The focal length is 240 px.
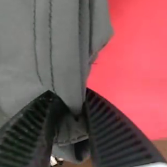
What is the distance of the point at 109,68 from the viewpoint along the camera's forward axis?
21.7 cm

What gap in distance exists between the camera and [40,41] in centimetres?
13.0

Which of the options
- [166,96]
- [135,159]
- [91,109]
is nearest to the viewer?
[135,159]

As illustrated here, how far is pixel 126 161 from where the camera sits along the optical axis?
9.0cm

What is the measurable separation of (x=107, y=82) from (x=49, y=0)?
4.62 inches

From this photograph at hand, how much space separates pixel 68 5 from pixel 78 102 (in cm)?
5.1

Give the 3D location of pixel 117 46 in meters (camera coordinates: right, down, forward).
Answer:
(0.029, -0.032, 0.207)

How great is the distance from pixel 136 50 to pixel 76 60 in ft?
0.311

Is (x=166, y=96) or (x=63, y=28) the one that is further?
(x=166, y=96)

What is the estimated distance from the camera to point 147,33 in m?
0.201

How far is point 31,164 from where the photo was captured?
0.292ft

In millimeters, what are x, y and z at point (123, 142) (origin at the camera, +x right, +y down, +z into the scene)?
(16, 23, 98)

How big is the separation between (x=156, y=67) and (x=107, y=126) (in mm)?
124

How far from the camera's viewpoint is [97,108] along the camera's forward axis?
0.119 m

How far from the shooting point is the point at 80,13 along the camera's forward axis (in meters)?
0.123

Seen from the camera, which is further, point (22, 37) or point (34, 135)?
point (22, 37)

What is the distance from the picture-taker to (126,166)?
8.8cm
